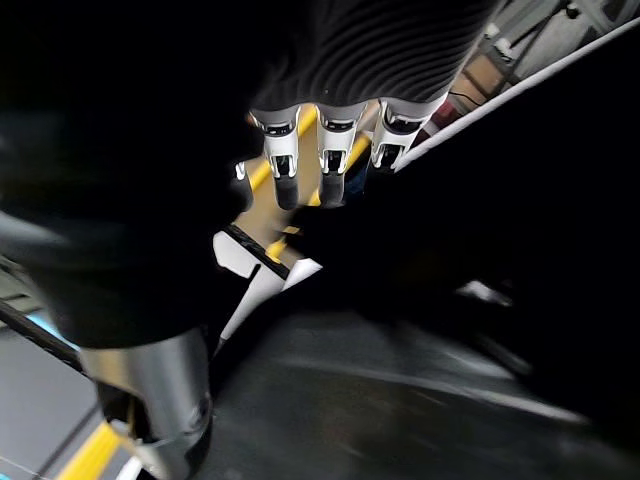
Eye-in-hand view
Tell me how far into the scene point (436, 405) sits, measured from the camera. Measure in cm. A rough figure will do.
~11 centimeters

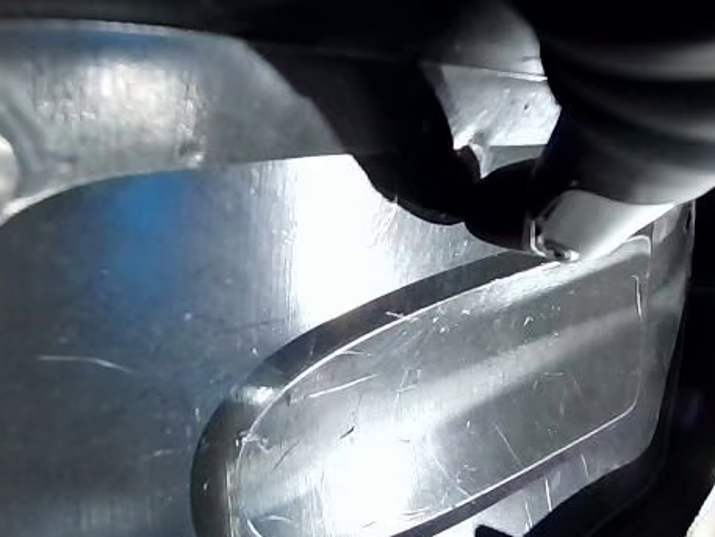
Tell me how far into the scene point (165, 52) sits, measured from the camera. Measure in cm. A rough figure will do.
~6 centimeters

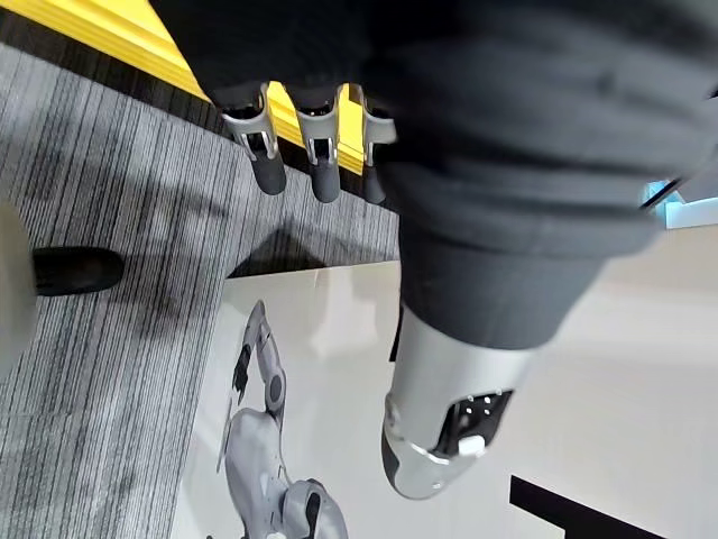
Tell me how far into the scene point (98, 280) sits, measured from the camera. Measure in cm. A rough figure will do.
~47 centimeters

